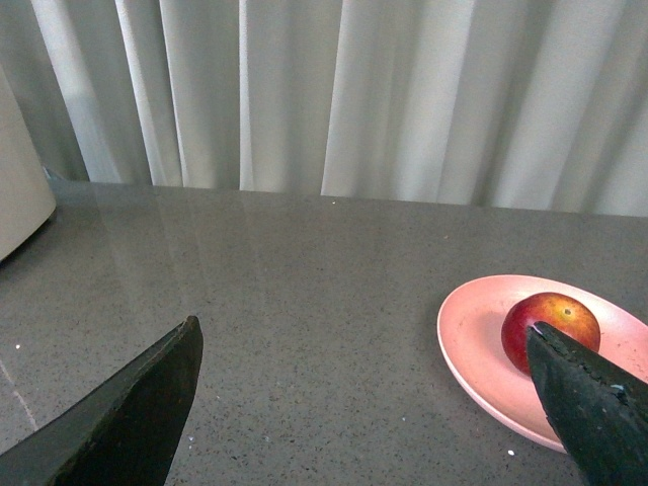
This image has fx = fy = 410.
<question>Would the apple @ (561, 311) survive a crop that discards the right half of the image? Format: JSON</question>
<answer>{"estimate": "no"}</answer>
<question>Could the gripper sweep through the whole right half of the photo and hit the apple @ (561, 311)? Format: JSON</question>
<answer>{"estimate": "yes"}</answer>
